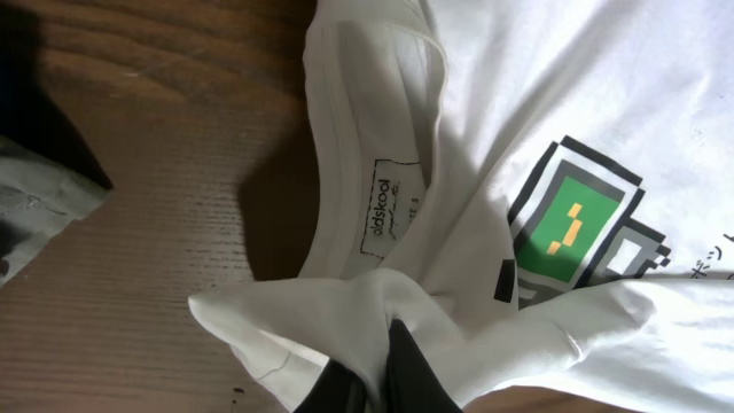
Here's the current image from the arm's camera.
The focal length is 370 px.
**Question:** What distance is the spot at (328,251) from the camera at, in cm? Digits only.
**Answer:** 21

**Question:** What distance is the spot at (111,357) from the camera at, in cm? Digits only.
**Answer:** 21

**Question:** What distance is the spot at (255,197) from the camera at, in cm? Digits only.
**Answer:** 20

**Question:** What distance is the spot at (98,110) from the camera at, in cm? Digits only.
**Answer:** 17

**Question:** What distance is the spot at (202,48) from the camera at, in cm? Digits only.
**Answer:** 17

